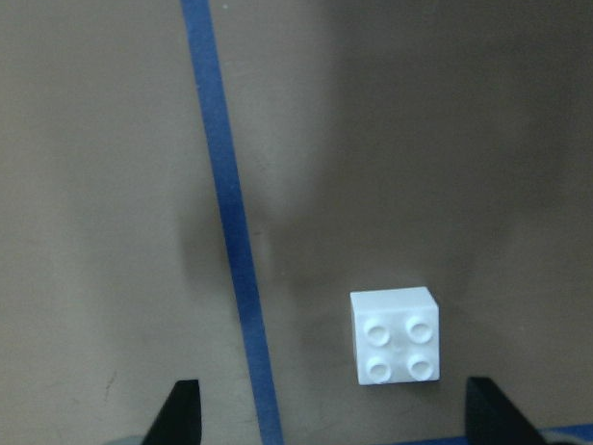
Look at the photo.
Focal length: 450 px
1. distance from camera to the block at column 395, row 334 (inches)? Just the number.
6.6
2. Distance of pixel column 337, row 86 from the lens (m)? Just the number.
0.158
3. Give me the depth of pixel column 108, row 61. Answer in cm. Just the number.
15.9
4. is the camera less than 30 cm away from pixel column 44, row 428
yes
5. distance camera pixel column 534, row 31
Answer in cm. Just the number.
15.1
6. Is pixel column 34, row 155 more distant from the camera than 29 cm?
no
